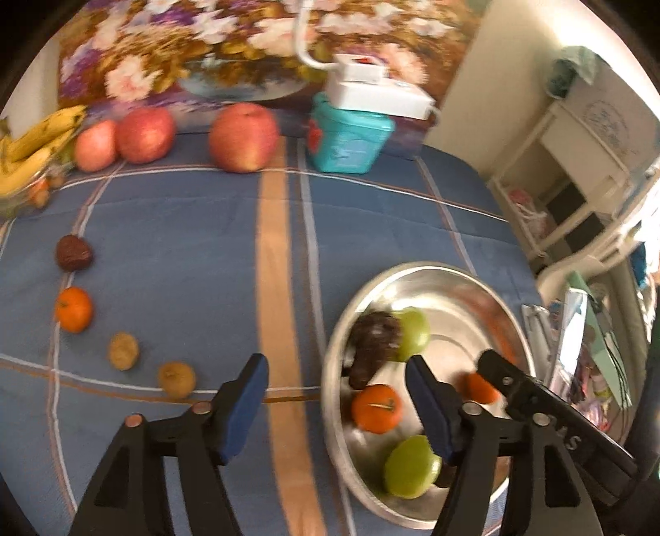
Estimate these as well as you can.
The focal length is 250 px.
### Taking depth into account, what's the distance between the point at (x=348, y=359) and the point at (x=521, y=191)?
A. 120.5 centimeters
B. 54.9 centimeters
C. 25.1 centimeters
B.

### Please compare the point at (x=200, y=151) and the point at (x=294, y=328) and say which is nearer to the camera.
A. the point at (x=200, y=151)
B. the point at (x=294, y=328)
B.

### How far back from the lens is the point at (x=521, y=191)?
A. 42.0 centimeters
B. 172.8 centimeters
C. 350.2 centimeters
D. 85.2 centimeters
A.

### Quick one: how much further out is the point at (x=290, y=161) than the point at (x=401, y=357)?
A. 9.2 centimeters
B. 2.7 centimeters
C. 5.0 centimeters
A.

